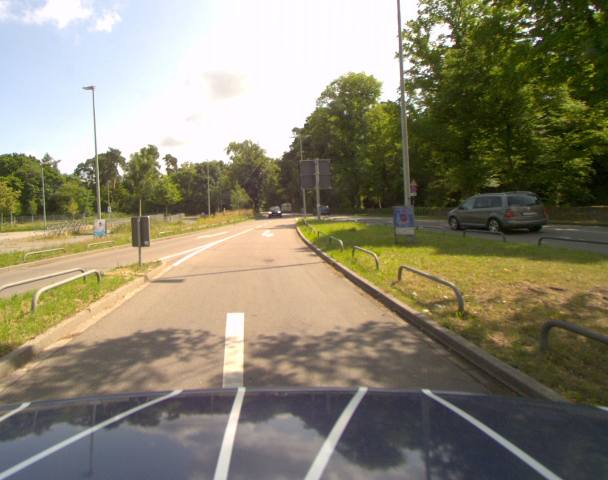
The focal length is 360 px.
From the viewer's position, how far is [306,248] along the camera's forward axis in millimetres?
14067

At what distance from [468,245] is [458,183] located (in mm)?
25550

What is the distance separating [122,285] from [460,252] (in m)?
8.63

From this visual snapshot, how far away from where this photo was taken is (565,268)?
8.06 meters

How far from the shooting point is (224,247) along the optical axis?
1480 centimetres

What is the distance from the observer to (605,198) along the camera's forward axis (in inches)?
1513

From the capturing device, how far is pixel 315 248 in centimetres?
1314

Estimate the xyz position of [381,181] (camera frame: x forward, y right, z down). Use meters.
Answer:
(47.32, 9.17, -7.50)

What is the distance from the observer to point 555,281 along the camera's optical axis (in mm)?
6909

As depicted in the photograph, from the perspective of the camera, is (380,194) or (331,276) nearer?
(331,276)

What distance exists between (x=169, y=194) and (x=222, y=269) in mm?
25934

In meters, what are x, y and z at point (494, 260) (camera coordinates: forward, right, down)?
(9.19, 4.20, 0.43)

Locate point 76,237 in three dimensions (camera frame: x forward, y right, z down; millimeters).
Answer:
(22114, -15515, -102)

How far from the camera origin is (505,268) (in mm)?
8185

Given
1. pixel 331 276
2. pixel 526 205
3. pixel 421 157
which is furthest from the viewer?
pixel 421 157

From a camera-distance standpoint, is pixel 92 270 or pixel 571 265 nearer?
pixel 571 265

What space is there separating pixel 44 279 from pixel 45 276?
65 centimetres

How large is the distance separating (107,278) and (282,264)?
4821 mm

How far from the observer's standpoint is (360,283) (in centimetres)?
749

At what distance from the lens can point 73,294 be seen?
5885 mm

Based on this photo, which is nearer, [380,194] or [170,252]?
[170,252]

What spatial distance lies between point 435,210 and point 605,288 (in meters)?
30.7

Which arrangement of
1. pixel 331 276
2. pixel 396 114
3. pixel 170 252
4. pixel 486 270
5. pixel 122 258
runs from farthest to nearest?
1. pixel 396 114
2. pixel 170 252
3. pixel 122 258
4. pixel 331 276
5. pixel 486 270
